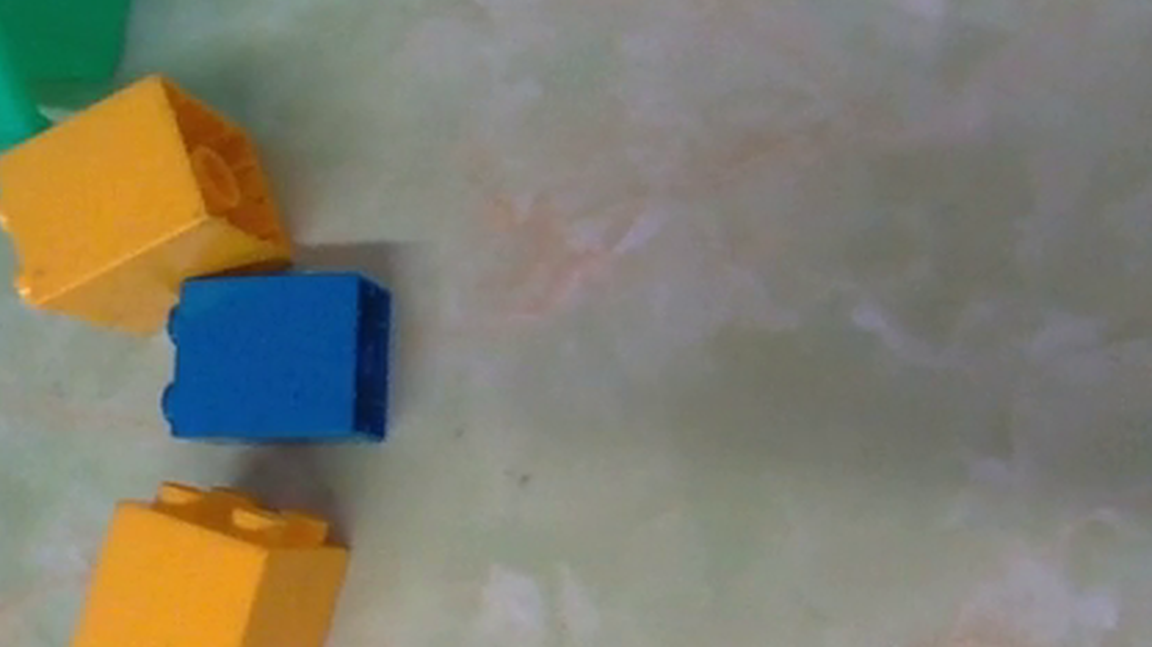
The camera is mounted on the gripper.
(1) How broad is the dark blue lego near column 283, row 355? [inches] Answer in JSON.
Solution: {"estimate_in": 1.6}
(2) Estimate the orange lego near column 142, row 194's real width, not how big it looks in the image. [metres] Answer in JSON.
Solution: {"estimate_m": 0.052}
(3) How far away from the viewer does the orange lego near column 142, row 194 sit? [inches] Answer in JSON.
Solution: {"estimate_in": 7.8}
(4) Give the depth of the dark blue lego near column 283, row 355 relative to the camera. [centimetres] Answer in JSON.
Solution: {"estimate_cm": 20.6}
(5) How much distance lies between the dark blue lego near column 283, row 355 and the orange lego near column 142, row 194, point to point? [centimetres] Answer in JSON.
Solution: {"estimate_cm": 3.8}
